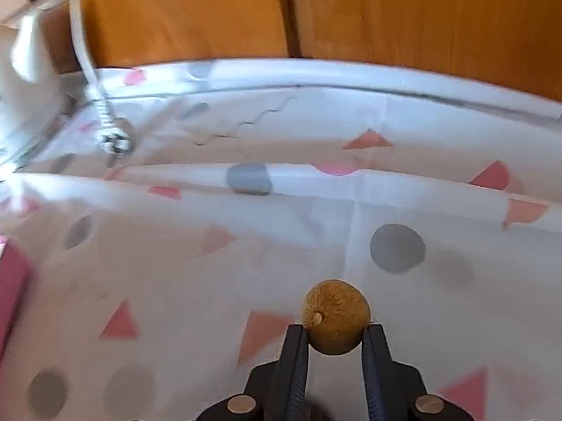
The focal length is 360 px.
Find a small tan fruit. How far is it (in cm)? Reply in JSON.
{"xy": [336, 315], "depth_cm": 11.8}
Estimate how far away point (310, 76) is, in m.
0.283
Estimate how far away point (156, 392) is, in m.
0.149
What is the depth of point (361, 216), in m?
0.203
